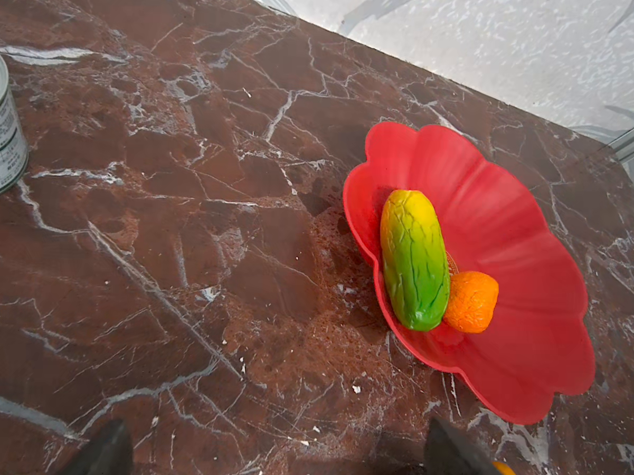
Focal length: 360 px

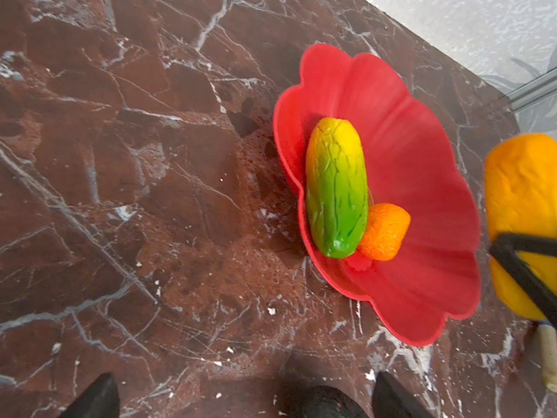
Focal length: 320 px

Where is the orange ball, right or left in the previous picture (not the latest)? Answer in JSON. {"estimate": "right"}
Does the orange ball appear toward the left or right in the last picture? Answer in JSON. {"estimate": "right"}
